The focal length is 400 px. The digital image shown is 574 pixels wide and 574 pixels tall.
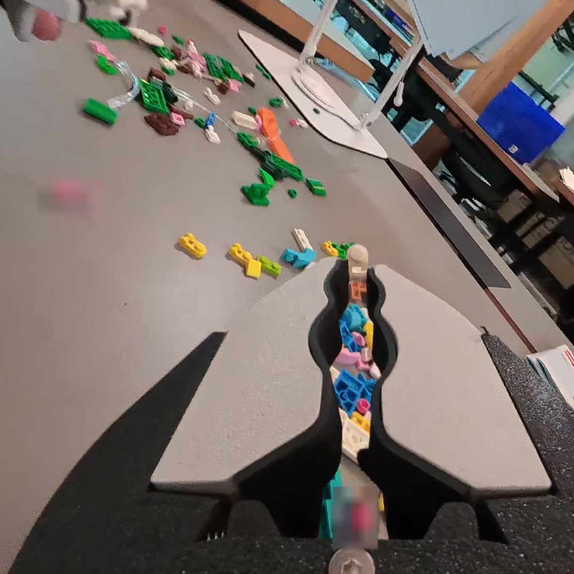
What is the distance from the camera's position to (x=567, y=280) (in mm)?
2009

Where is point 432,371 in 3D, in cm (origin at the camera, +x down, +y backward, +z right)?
(1.8, -7.9, 3.1)

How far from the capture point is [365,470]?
183 mm

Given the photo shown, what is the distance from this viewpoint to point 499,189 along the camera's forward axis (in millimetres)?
1676

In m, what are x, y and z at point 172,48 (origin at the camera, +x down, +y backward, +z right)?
(-0.210, -0.381, -0.096)

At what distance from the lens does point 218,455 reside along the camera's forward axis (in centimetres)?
6.9

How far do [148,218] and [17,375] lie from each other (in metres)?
0.11

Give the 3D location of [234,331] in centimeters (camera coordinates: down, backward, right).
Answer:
(1.1, -9.9, -1.2)

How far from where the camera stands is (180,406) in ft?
0.26

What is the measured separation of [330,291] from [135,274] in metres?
0.12

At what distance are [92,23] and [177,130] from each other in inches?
4.67

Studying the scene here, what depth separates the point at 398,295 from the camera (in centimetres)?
10.4

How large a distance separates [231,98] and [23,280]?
296mm

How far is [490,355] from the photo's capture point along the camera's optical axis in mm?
81

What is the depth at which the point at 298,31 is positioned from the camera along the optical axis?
2.251ft

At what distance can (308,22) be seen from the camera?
681 mm

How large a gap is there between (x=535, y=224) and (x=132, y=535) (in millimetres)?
3221
